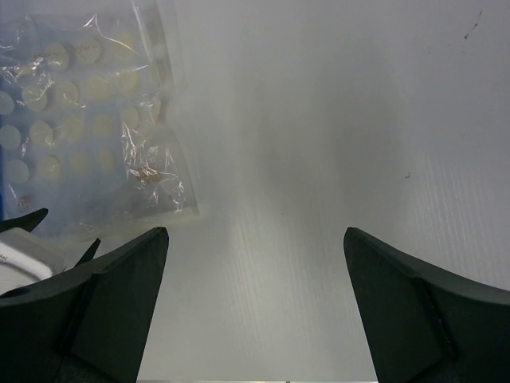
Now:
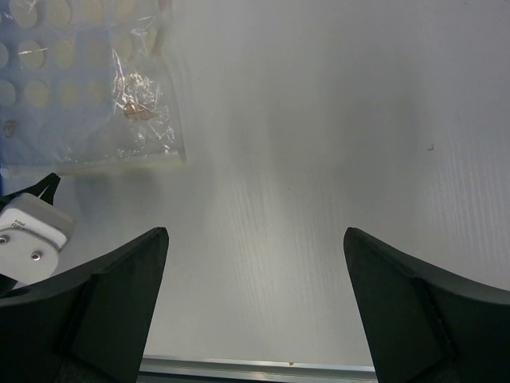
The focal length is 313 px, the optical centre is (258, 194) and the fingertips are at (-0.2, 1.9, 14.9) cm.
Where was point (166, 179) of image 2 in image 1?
[181, 234]
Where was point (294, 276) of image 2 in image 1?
[289, 296]
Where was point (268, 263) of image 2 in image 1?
[264, 284]
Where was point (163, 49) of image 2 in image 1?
[168, 116]
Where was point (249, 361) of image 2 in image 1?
[244, 381]
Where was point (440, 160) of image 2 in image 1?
[416, 186]
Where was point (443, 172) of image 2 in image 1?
[420, 197]
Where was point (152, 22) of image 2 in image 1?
[157, 95]
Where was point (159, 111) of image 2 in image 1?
[169, 172]
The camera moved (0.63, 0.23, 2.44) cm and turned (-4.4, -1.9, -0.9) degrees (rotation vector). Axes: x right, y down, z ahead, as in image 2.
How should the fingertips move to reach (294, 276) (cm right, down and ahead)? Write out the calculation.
In image 1: (289, 296)
Lens distortion: small
Corrected for the turn = (289, 296) rotated by (4.4, 1.9, 0.9) degrees = (297, 271)
Shift in y = 271 - 276 = -5 px, too small to triangulate
Estimated depth ≈ 29.2 cm
Right of the camera = (x - centre x) * depth / focal length = (294 - 258) * 29.2 / 313 = 3.4 cm
Down from the camera = (y - centre y) * depth / focal length = (276 - 194) * 29.2 / 313 = 7.6 cm
Offset = (right, down, depth) - fingertips = (3.4, 7.6, 29.2) - (-0.2, 1.9, 14.9) = (3.6, 5.7, 14.3) cm
Is that point where the fingertips would close? no
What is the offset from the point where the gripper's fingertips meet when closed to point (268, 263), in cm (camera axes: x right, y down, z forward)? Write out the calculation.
In image 1: (264, 284)
Lens distortion: small
Corrected for the turn = (264, 284) rotated by (4.4, 1.9, 0.9) degrees = (273, 259)
Shift in x = 273 - 268 = 5 px, too small to triangulate
Estimated depth ≈ 29.8 cm
Right of the camera = (x - centre x) * depth / focal length = (268 - 258) * 29.8 / 313 = 1.0 cm
Down from the camera = (y - centre y) * depth / focal length = (263 - 194) * 29.8 / 313 = 6.6 cm
Offset = (right, down, depth) - fingertips = (1.0, 6.6, 29.8) - (-0.2, 1.9, 14.9) = (1.2, 4.7, 14.9) cm
Is that point where the fingertips would close? no
